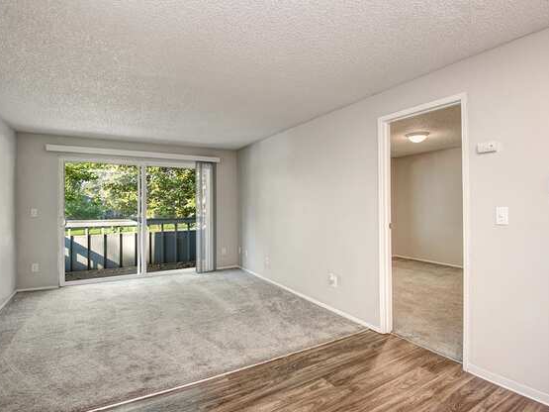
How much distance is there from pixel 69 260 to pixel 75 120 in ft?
7.88

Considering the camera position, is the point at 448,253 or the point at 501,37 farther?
the point at 448,253

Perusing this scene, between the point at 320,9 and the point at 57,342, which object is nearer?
the point at 320,9

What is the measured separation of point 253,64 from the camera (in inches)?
95.2

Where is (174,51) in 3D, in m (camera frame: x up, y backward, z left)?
(1.09, -2.22, 0.70)

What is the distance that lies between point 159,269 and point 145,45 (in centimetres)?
446

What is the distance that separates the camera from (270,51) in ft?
7.19

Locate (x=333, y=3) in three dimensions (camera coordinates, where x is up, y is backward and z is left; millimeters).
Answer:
(1092, -1652, -324)

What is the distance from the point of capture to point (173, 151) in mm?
5700

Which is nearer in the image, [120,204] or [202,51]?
[202,51]

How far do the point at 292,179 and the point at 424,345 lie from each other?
260cm

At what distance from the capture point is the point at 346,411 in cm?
182

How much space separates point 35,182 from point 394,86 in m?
5.09

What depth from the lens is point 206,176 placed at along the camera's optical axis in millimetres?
5953

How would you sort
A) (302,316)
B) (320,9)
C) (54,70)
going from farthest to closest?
(302,316) > (54,70) > (320,9)

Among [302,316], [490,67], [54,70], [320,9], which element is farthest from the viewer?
[302,316]

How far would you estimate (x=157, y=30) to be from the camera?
6.42 feet

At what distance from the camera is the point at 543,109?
182cm

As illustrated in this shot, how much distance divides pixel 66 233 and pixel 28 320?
186 centimetres

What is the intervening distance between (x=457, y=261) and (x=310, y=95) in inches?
183

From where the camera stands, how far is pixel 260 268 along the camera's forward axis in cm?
528

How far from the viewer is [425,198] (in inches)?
251

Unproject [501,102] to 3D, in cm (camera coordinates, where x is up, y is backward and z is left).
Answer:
(71, -202, -155)
